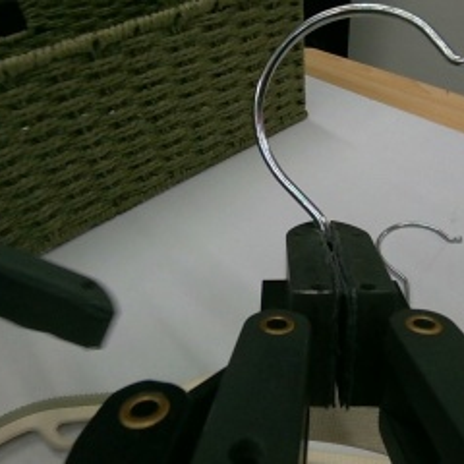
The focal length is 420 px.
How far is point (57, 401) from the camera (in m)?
0.200
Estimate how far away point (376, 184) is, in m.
0.307
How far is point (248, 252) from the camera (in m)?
0.269
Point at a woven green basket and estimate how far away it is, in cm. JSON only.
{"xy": [95, 118], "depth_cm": 26.5}
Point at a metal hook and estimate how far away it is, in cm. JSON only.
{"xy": [408, 225], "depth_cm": 27.3}
